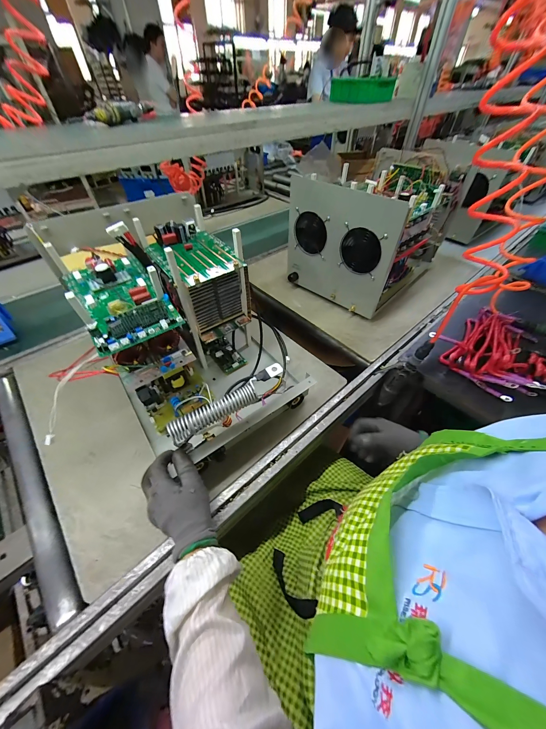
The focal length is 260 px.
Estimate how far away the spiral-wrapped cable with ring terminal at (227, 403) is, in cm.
40.4
